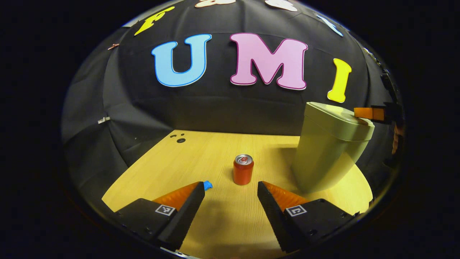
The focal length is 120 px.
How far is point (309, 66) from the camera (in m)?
0.352
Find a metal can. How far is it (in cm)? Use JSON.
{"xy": [243, 169], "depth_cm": 31.7}
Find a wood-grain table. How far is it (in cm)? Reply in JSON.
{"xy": [201, 158], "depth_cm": 48.5}
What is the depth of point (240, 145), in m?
0.579
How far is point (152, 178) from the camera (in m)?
0.350
